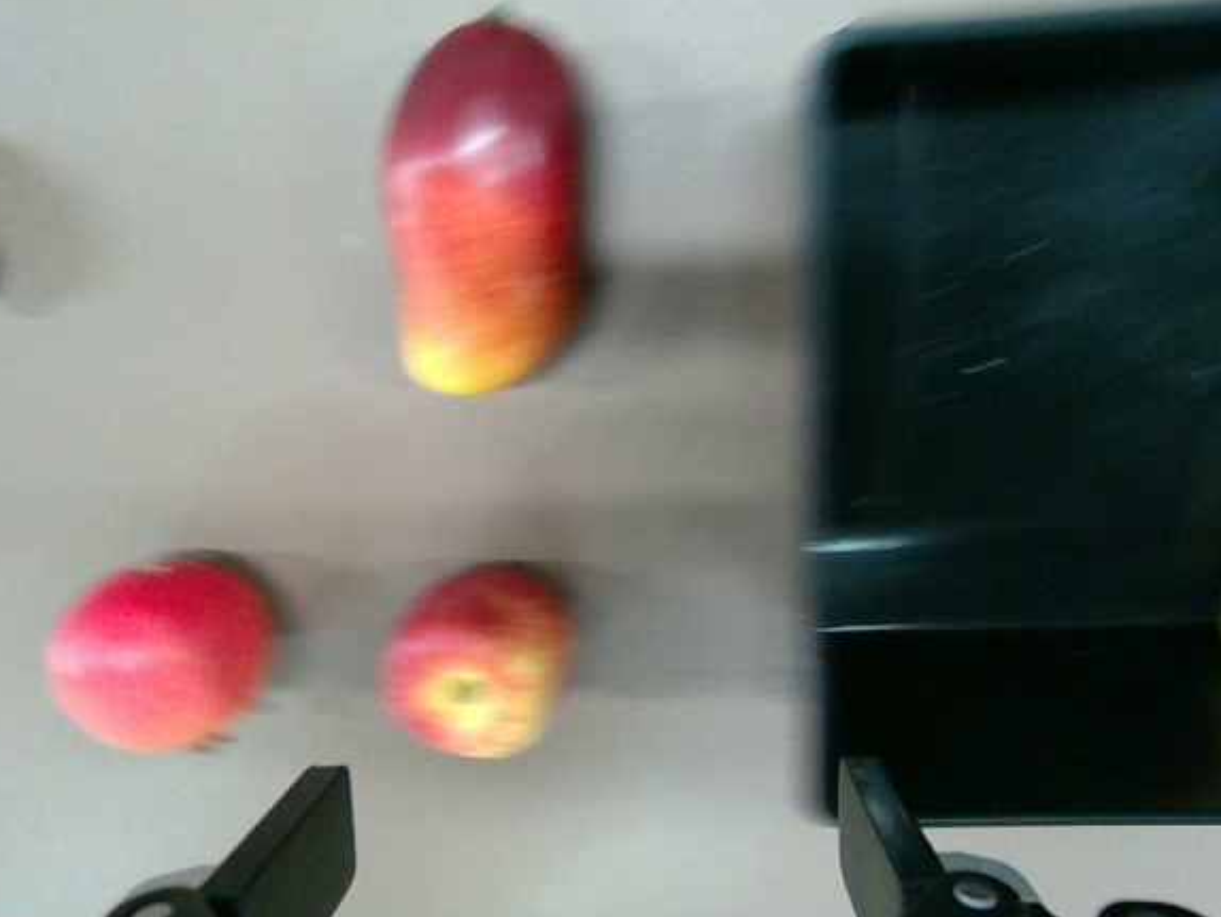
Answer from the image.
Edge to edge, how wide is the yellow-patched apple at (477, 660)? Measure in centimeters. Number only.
6.7
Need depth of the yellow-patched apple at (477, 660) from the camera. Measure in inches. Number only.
12.1
